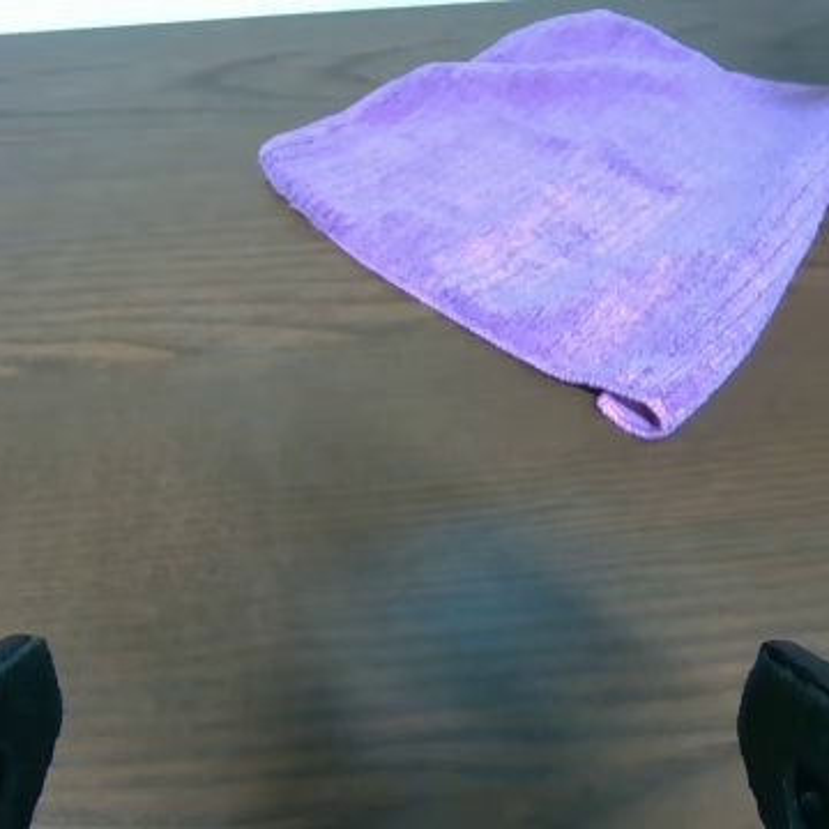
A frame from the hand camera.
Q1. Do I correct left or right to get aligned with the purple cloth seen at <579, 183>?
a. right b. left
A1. a.

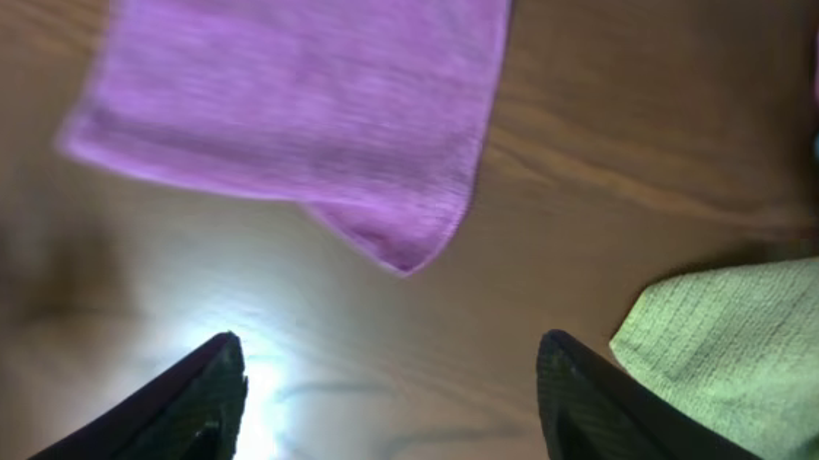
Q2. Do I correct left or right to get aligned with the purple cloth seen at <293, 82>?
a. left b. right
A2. a.

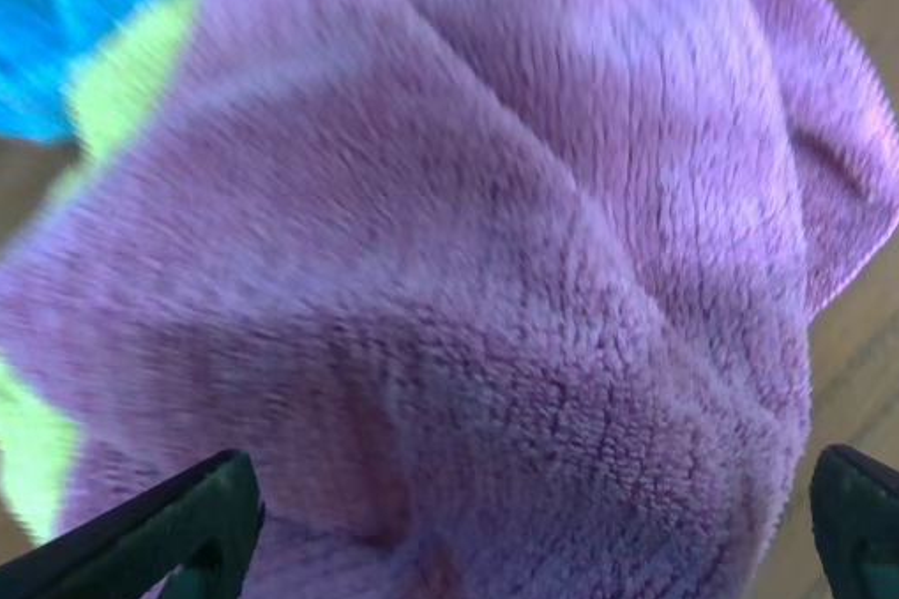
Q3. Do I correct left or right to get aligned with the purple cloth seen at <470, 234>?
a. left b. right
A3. a.

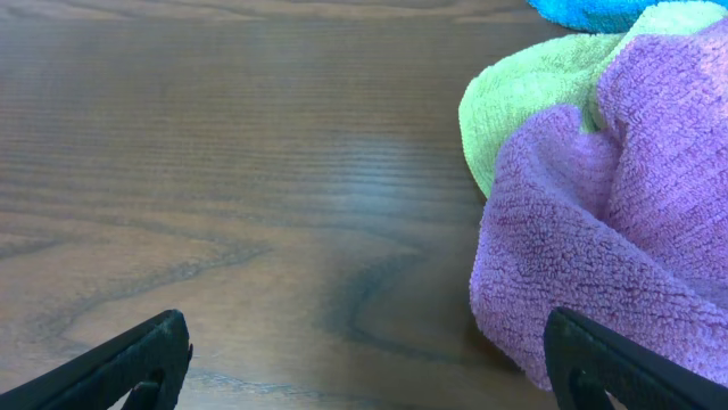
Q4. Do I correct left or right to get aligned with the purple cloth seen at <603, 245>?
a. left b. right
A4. b.

